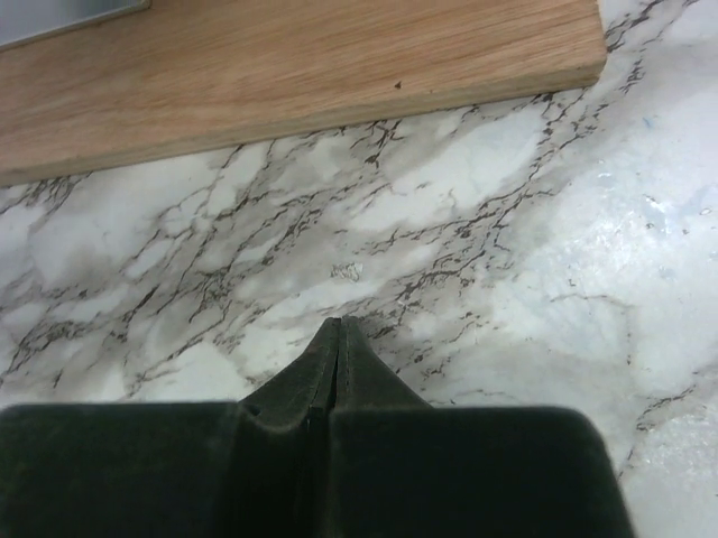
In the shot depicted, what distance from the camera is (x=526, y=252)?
142mm

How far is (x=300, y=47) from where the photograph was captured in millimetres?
164

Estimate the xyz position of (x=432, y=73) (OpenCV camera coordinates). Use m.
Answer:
(0.024, -0.067, 0.147)

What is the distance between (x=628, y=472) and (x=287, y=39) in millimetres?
184

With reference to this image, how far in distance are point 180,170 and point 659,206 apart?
0.173 metres

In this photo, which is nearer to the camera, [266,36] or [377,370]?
[377,370]

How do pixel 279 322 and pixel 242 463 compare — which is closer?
pixel 242 463

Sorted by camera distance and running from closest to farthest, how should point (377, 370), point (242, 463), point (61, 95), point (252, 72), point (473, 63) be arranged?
point (242, 463), point (377, 370), point (473, 63), point (252, 72), point (61, 95)

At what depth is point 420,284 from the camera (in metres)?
0.148

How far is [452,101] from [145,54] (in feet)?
0.442

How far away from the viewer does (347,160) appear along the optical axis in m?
0.162

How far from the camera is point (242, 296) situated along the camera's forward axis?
16.2cm

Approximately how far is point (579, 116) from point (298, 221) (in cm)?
10.3

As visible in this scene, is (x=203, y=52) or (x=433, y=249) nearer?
(x=433, y=249)

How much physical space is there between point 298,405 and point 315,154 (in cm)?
11.0

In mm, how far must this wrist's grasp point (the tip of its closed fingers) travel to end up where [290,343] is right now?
21

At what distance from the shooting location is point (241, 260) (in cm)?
16.5

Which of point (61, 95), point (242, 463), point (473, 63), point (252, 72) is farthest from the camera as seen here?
point (61, 95)

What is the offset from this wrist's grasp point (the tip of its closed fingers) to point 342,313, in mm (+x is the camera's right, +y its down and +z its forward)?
(-1, -5, 3)

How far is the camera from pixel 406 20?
155 mm

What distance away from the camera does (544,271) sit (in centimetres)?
13.9

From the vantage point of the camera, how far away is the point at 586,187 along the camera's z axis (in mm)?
141

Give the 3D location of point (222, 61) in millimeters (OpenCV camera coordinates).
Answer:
(-55, -84, 174)

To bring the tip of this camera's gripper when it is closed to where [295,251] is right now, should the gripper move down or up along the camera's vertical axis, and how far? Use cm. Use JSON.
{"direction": "up", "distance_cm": 2.7}

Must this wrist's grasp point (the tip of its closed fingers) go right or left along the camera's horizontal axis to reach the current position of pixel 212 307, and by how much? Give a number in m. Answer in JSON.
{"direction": "left", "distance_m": 0.050}

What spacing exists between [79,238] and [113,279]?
2.7cm

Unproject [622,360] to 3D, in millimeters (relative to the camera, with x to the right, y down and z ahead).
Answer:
(77, 26, 130)
